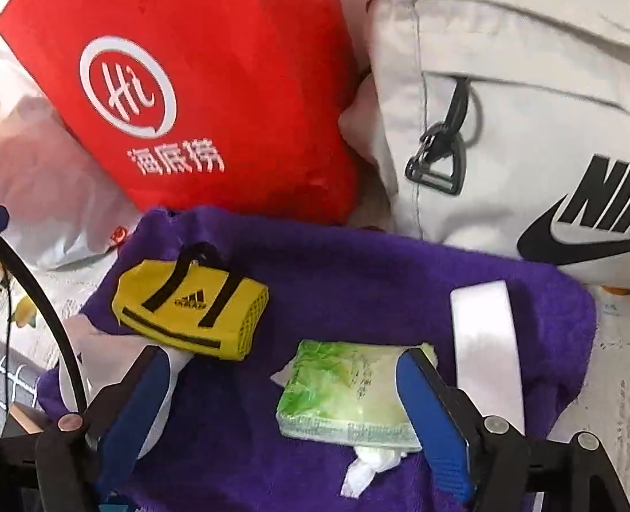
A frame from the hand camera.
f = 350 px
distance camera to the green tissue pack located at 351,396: 15.1 centimetres
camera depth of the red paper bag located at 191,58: 16.2 centimetres
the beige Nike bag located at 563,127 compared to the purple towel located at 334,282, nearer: the beige Nike bag
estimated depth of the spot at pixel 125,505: 17.1 centimetres
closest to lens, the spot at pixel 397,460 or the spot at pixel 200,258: the spot at pixel 397,460
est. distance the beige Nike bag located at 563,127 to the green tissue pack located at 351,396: 16.8 centimetres
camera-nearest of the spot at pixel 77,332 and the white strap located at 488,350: the white strap located at 488,350
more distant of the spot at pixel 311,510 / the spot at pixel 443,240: the spot at pixel 443,240
